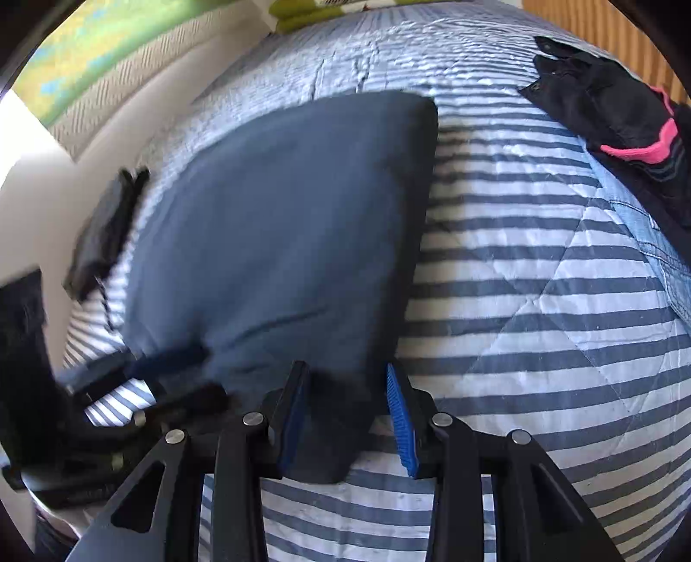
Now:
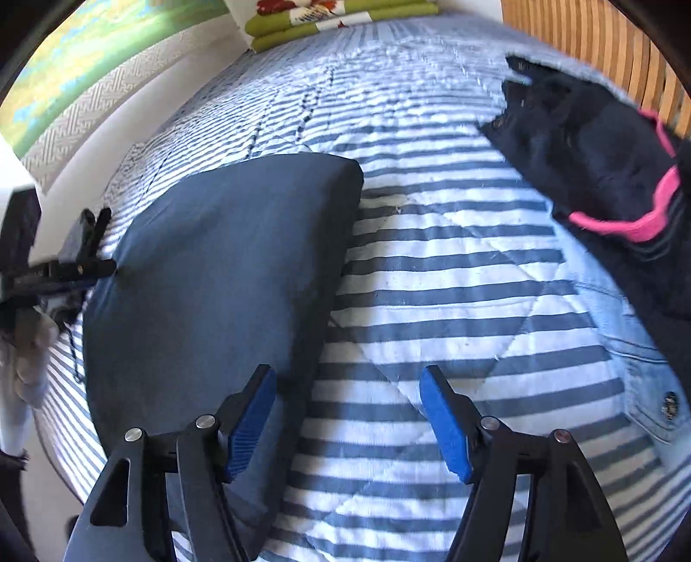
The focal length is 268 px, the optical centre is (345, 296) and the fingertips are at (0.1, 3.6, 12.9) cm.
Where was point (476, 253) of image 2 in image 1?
[534, 173]
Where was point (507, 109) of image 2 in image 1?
[540, 77]
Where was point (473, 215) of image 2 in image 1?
[526, 148]
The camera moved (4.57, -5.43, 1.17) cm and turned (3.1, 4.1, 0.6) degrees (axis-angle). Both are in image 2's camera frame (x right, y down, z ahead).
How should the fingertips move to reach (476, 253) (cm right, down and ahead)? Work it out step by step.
Same point in image 1: (534, 173)
Lens distortion: too large to triangulate
Estimated depth ≈ 13.9 cm
Right of the camera ≈ 7.5 cm
Down from the camera ≈ -2.5 cm
From the fingertips = (right, down, depth) - fingertips = (7.5, -2.5, 13.9) - (0.1, 3.6, 12.9) = (7.4, -6.1, 1.0) cm
Between the fingers? no
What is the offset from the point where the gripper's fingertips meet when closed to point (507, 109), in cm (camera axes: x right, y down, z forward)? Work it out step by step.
Same point in image 1: (540, 77)
Lens distortion: too large to triangulate
Estimated depth ≈ 15.6 cm
Right of the camera ≈ 13.9 cm
Down from the camera ≈ -16.1 cm
From the fingertips = (right, down, depth) - fingertips = (13.9, -16.1, 15.6) - (0.1, 3.6, 12.9) = (13.8, -19.7, 2.7) cm
Between the fingers? no
